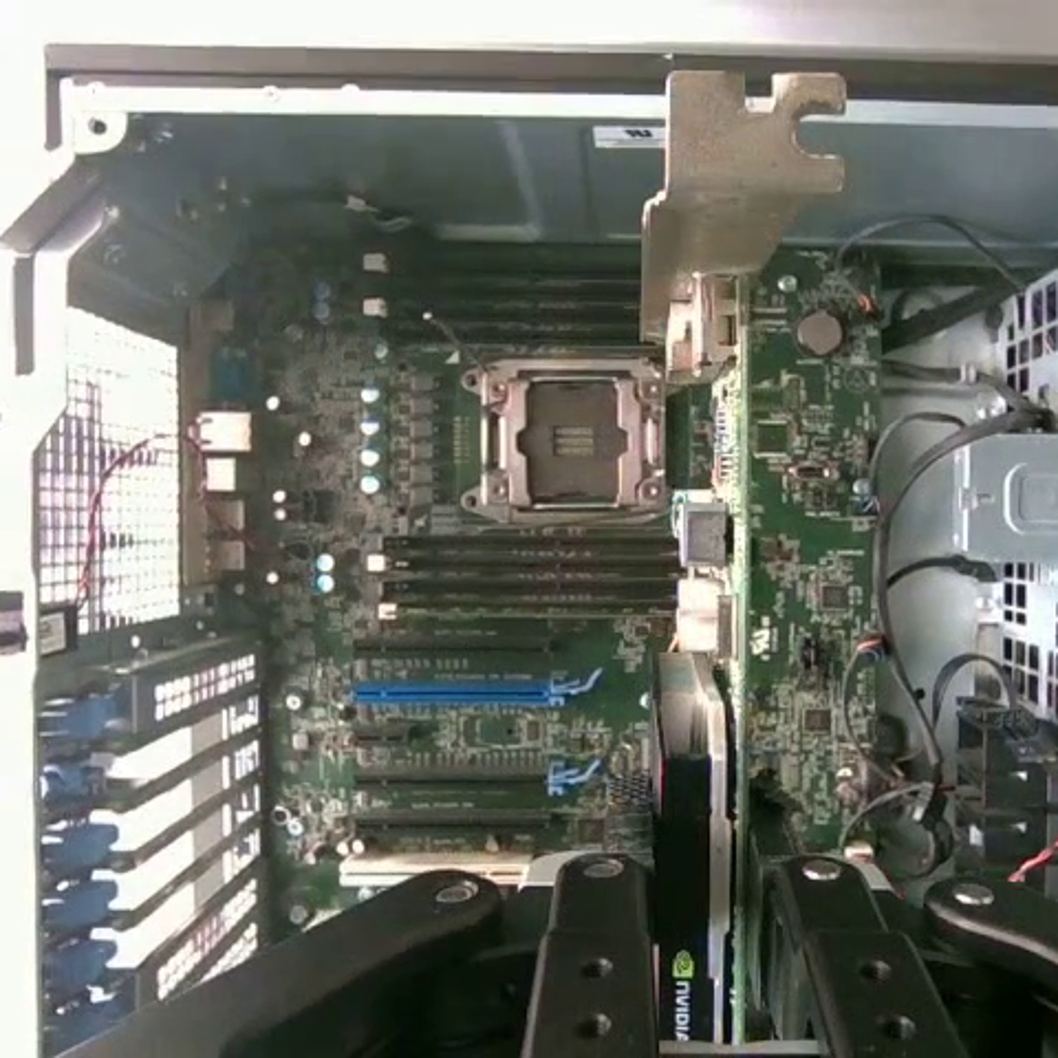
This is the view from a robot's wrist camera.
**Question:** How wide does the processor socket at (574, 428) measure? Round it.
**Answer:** ~8 centimeters

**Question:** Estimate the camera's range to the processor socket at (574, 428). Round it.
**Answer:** ~40 centimeters

